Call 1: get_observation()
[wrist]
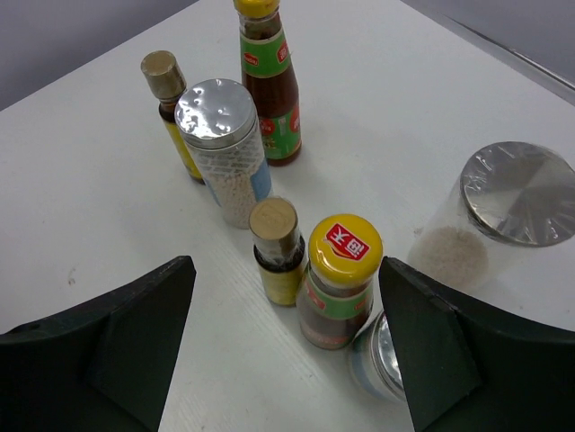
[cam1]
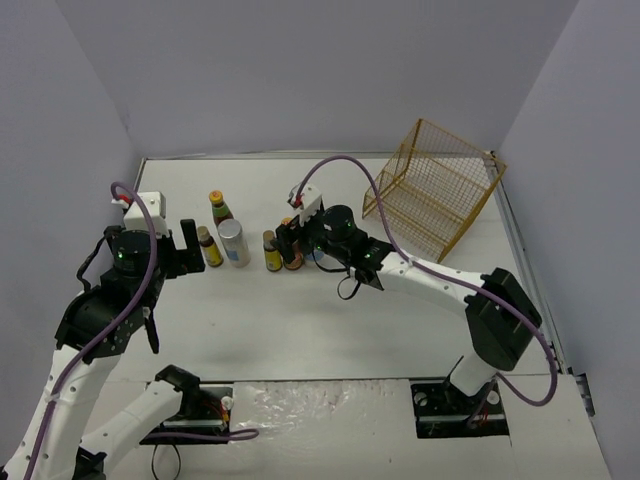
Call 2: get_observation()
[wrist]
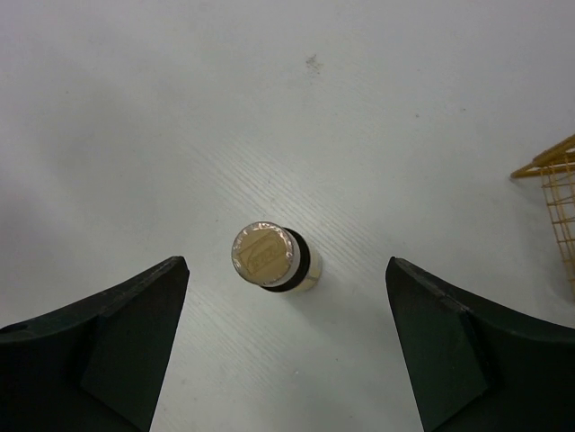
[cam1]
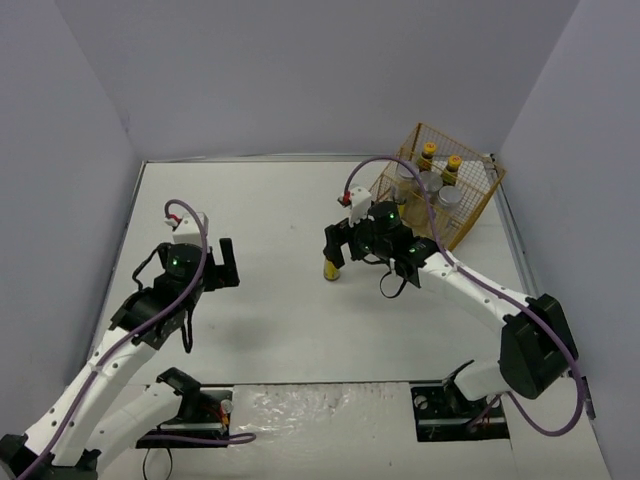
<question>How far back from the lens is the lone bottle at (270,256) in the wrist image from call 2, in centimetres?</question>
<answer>15.4 centimeters</answer>
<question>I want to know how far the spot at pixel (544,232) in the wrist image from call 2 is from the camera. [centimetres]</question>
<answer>28.0 centimeters</answer>
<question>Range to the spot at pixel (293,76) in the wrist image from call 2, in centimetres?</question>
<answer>33.1 centimeters</answer>
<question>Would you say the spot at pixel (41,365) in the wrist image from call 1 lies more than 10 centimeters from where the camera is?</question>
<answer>No</answer>
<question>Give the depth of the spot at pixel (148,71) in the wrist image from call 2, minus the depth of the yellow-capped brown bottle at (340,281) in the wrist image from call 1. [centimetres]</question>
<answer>19.8 centimeters</answer>
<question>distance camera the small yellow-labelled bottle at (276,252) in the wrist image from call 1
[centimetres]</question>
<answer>21.8 centimeters</answer>
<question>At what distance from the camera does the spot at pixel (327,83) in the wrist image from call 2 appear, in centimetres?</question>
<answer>32.5 centimeters</answer>
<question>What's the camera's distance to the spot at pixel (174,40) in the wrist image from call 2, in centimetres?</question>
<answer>35.3 centimeters</answer>
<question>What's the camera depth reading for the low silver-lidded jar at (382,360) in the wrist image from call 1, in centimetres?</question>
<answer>17.5 centimeters</answer>
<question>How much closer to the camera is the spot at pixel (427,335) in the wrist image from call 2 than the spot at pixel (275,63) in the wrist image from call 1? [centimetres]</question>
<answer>17.6 centimeters</answer>
